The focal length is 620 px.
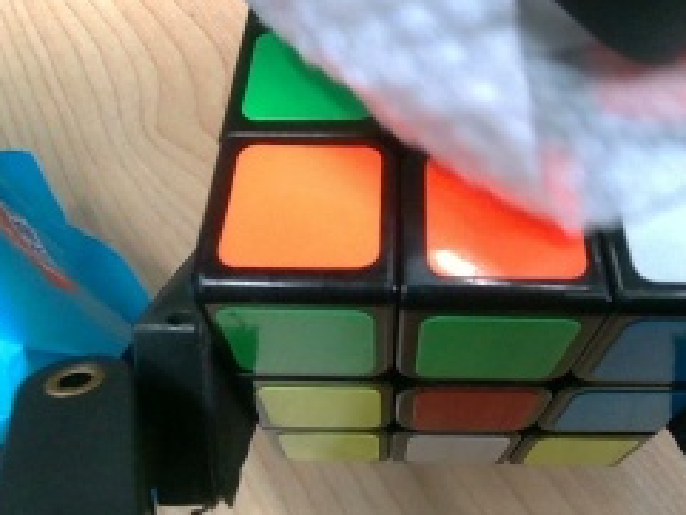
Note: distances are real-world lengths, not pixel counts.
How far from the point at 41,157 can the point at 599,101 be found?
21.3cm

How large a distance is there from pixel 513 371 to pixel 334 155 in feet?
0.085

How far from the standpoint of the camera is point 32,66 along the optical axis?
260mm

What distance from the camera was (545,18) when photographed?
0.195 feet

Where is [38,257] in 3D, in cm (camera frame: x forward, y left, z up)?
(13.3, 6.3, 0.0)

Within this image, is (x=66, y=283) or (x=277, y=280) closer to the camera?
(x=277, y=280)

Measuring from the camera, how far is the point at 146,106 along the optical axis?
0.238 m

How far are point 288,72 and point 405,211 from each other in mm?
21

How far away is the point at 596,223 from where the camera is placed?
50 mm

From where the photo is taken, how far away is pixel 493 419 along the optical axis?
68 millimetres

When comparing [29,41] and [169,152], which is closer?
[169,152]

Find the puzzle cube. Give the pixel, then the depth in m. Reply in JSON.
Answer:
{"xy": [468, 308], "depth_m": 0.049}

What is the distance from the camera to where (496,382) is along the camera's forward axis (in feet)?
0.196

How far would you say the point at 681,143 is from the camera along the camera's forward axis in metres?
0.062

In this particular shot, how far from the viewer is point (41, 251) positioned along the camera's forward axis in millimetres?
140

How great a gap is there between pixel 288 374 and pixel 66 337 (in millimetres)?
63

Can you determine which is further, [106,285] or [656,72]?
[106,285]

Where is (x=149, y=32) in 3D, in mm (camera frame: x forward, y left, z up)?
(267, 82, 96)
